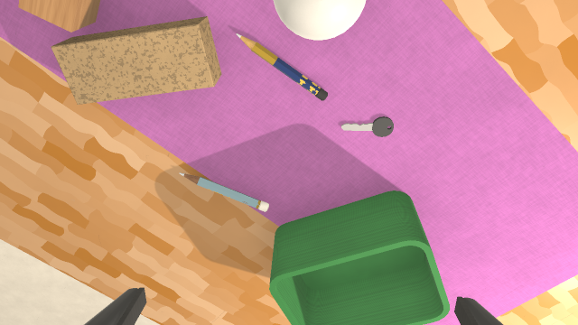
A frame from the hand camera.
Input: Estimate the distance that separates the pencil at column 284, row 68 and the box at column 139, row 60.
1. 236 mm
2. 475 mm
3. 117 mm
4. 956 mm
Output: 3
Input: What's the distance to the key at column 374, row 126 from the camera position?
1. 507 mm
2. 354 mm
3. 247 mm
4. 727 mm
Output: 2
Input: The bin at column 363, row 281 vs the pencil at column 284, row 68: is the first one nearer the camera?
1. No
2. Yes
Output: 1
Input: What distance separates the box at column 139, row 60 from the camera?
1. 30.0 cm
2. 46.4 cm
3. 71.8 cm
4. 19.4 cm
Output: 1
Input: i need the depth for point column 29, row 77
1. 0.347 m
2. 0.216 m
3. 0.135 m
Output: 1
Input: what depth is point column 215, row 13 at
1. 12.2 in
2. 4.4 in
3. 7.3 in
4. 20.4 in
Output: 1
